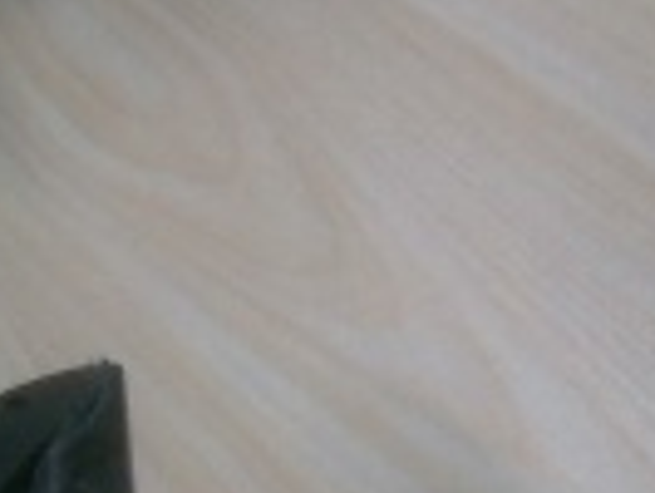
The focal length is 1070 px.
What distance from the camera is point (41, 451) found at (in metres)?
0.080

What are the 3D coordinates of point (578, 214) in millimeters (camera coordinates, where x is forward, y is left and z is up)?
(163, -39, 5)

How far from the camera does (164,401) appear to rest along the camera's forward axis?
16.5 cm

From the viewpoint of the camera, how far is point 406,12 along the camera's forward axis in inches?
7.93

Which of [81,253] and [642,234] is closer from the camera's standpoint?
[642,234]

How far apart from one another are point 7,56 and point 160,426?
0.331ft

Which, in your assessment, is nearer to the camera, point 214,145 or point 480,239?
point 480,239

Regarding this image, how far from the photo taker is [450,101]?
0.185 metres

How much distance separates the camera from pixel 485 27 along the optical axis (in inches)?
7.60

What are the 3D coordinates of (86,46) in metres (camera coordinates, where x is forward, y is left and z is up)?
(0.222, 0.047, 0.039)

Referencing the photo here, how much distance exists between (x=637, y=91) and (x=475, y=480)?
72mm

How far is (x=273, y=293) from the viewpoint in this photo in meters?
0.171

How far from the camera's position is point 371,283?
0.546 feet

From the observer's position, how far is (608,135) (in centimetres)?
17.0

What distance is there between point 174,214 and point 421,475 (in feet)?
0.225

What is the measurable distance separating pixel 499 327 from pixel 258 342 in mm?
37

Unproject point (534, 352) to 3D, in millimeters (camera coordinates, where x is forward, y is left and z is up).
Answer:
(151, -30, -15)

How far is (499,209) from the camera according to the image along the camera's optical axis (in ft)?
0.551

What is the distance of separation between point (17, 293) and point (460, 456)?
0.279ft
